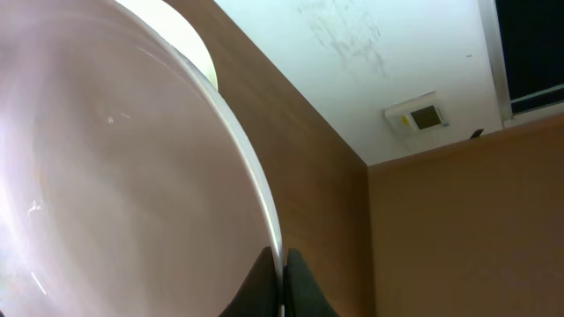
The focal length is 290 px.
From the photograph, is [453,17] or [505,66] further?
[505,66]

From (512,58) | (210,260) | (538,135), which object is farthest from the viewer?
(538,135)

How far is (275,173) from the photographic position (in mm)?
522

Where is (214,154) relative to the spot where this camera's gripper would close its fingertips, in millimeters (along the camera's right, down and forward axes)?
(-26, -36, 19)

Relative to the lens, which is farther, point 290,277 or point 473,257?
point 473,257

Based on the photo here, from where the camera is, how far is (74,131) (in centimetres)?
13.2

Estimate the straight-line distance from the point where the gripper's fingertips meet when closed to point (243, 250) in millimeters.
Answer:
27

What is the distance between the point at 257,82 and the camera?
21.93 inches

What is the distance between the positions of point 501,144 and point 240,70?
69.9 centimetres

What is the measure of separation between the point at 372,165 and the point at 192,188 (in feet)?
2.856

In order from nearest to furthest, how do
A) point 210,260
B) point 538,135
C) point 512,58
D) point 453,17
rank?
point 210,260, point 453,17, point 512,58, point 538,135

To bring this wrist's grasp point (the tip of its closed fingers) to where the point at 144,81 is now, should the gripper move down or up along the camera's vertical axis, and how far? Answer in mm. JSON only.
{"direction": "up", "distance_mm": 65}

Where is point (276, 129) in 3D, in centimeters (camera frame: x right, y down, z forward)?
(-0.6, -5.6, 56.2)

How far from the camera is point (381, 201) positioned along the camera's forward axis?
0.856m

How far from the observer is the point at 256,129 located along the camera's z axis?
1.682ft

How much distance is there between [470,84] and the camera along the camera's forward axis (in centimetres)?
62.8

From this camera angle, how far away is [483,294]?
2.064ft

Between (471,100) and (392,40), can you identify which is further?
(471,100)

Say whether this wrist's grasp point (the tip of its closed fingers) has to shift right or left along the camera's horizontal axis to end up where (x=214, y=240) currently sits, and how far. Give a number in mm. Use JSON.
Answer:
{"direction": "left", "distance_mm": 28}

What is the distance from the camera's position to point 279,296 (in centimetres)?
7.3

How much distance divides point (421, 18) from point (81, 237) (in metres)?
0.592

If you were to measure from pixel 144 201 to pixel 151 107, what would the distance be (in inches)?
1.73

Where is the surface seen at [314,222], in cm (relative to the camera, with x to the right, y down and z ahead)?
(7.0, 13.1, 57.9)

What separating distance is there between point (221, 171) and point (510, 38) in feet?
2.284

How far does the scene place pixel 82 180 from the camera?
137 millimetres

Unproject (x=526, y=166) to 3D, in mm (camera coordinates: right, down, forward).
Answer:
(600, 23, 687)

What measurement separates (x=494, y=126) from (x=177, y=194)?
861 mm
